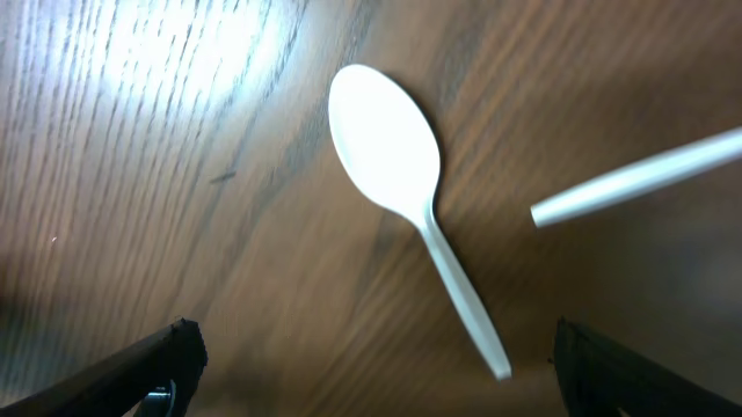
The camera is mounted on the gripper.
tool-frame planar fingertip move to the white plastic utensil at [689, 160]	right by 12.9 centimeters / up by 2.3 centimeters
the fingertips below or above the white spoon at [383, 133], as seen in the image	below
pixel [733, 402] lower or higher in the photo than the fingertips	lower
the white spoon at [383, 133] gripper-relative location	right by 0.5 centimeters / up by 3.1 centimeters / forward by 8.4 centimeters
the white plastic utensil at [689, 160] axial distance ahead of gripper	7.5 centimeters
